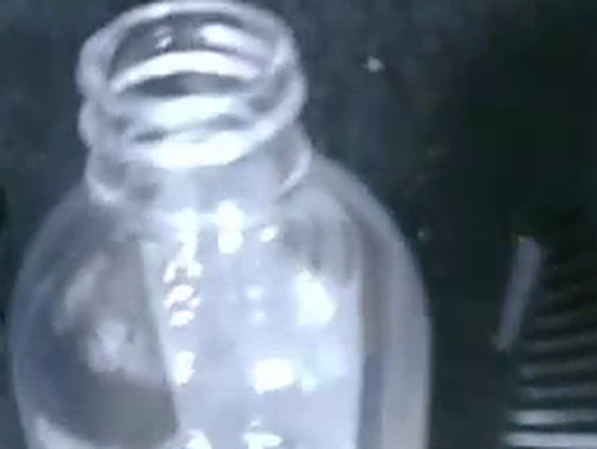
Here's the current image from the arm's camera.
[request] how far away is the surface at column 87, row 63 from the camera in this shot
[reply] Roughly 4.4in.
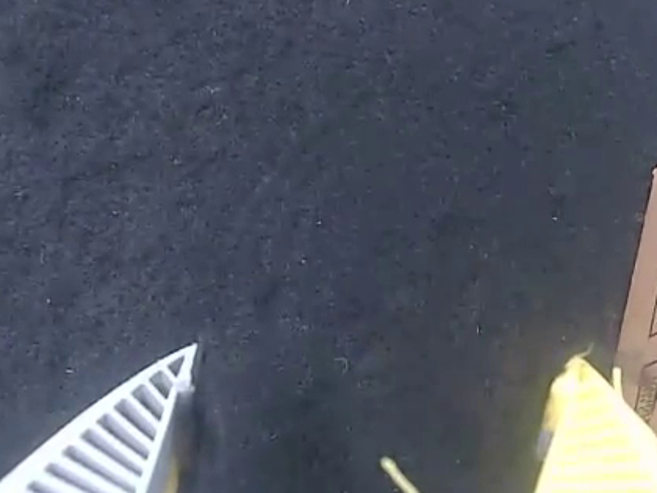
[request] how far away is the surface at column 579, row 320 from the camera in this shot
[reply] Roughly 7.8in.
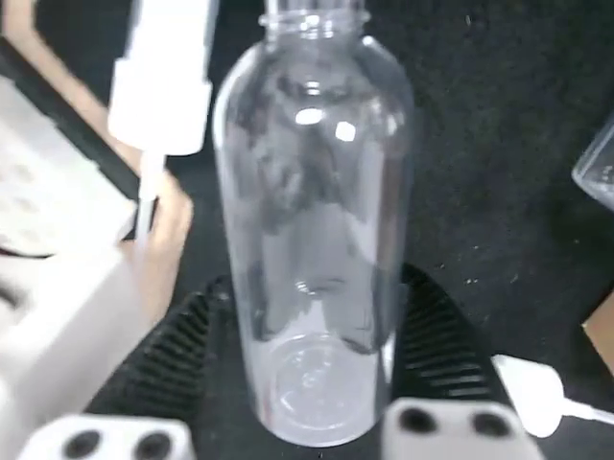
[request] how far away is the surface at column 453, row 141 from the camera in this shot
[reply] Roughly 4.8in.
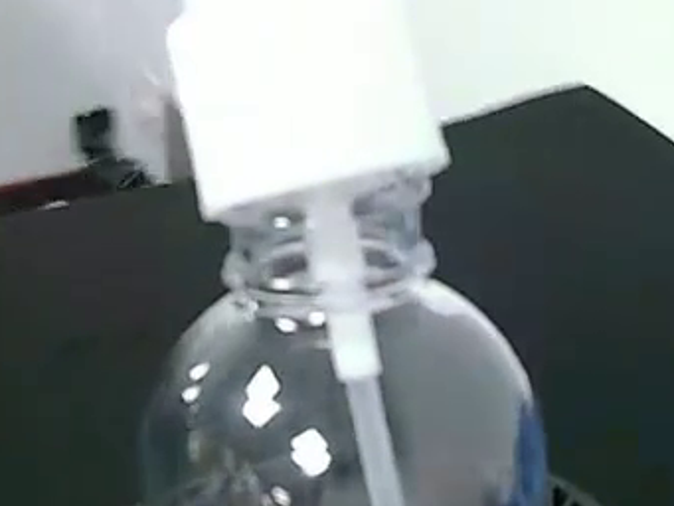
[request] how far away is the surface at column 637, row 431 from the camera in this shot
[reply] Roughly 10.7in.
